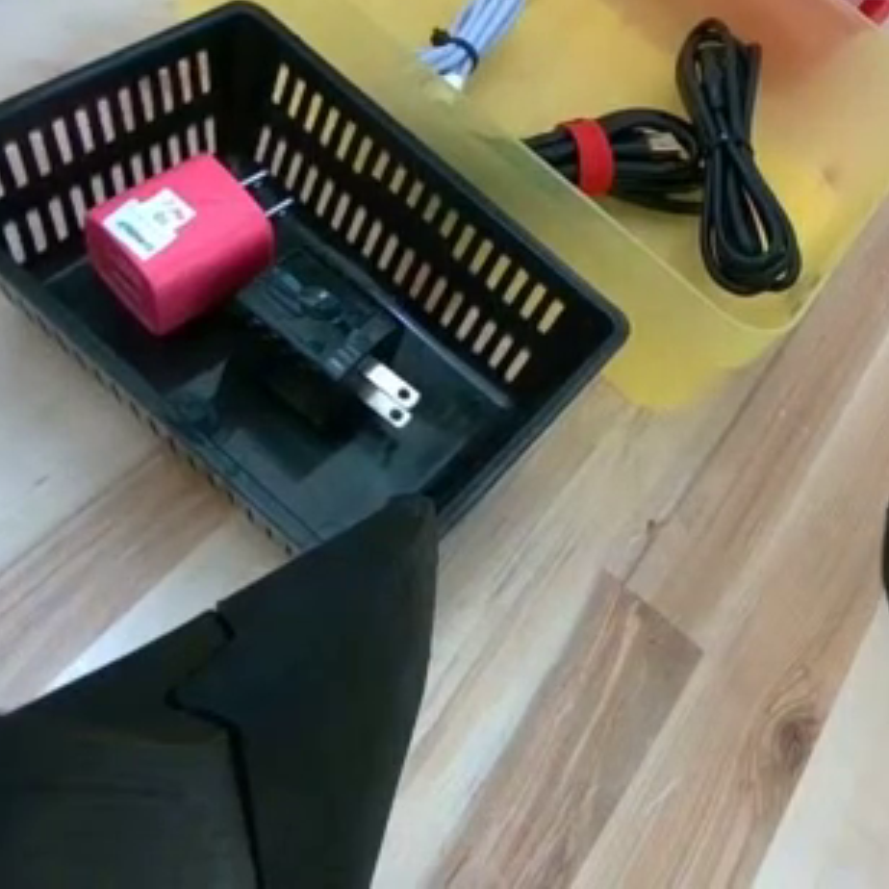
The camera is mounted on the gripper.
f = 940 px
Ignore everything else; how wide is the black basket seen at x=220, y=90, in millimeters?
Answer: Around 153 millimeters.
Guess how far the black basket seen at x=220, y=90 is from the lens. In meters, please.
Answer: Around 0.287 meters.
